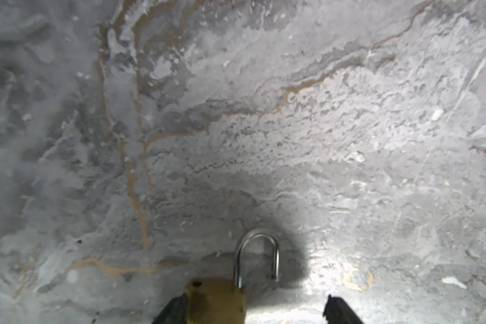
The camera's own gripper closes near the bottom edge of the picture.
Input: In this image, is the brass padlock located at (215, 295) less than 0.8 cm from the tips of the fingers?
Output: no
